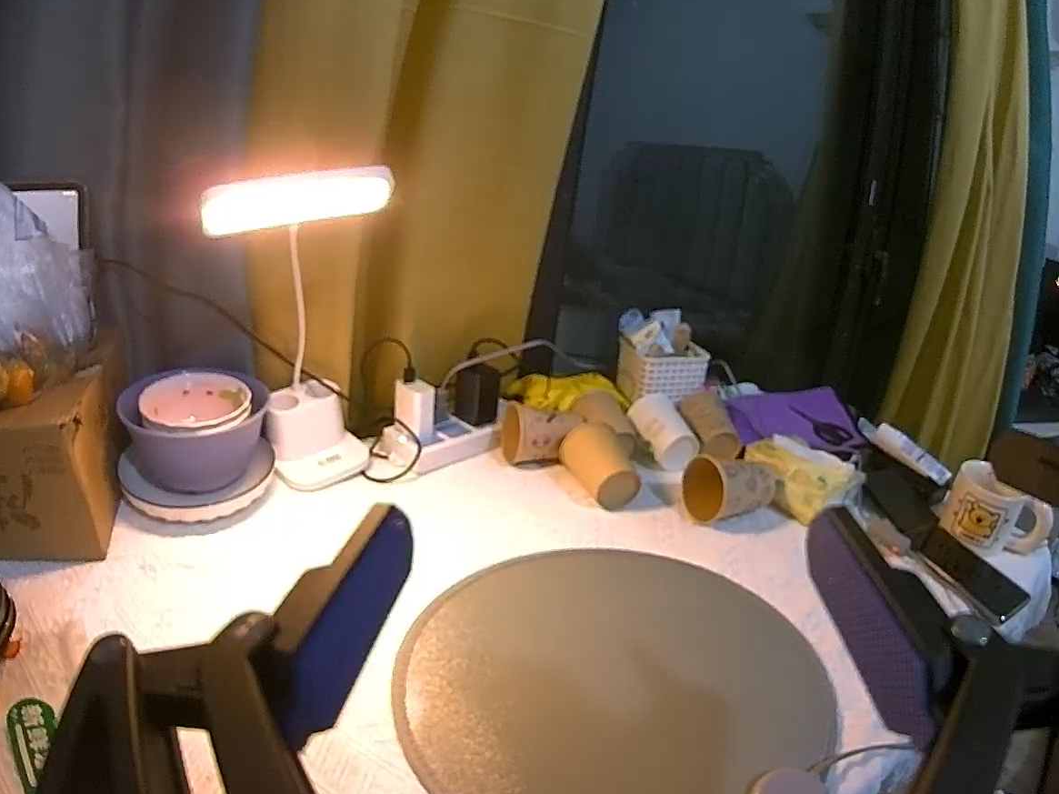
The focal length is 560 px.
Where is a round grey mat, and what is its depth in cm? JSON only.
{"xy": [614, 697], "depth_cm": 33.0}
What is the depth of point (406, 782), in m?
0.238
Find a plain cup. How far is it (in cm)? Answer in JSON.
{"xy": [601, 465], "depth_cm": 56.8}
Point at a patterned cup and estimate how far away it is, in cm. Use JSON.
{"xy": [728, 489], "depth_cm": 53.7}
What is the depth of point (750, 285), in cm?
119.3
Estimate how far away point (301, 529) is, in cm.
43.7
